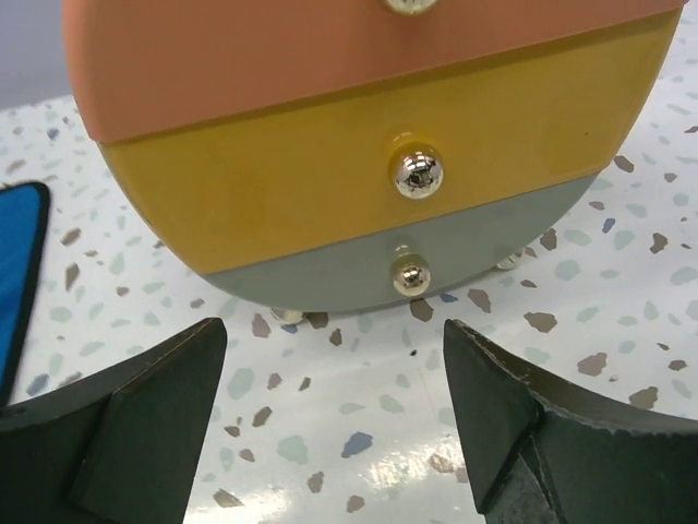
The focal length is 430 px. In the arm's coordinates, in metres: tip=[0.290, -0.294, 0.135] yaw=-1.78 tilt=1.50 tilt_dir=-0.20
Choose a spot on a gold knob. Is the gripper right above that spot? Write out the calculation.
Gold knob: pixel (410, 272)
Spot straight below the gripper: (364, 436)
Error right in the image ≈ 0.033 m
Error up in the image ≈ 0.065 m
Image right, in the arm's axes = (cos(yaw), sin(yaw)) = (cos(-1.78), sin(-1.78)) = (-0.208, -0.978)
Image up, in the arm's axes = (-sin(yaw), cos(yaw)) = (0.978, -0.208)
Move = error right × image right + error up × image up = 0.033 × (-0.208, -0.978) + 0.065 × (0.978, -0.208) = (0.057, -0.046) m
Target = tip + move = (0.290, -0.294) + (0.057, -0.046) = (0.347, -0.340) m
Length of the move = √(0.057² + (-0.046)²) = 0.073 m
Lined up (within 0.02 m)? 0.073 ≥ 0.02, so no
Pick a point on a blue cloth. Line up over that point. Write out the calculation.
Blue cloth: pixel (25, 204)
Spot straight below the gripper: (364, 436)
Error right in the image ≈ -0.311 m
Error up in the image ≈ 0.214 m
Image right, in the arm's axes = (cos(yaw), sin(yaw)) = (cos(-1.78), sin(-1.78)) = (-0.208, -0.978)
Image up, in the arm's axes = (-sin(yaw), cos(yaw)) = (0.978, -0.208)
Move = error right × image right + error up × image up = -0.311 × (-0.208, -0.978) + 0.214 × (0.978, -0.208) = (0.274, 0.260) m
Target = tip + move = (0.290, -0.294) + (0.274, 0.260) = (0.564, -0.034) m
Length of the move = √(0.274² + 0.260²) = 0.378 m
Already lined up (within 0.02 m)? 0.378 ≥ 0.02, so no
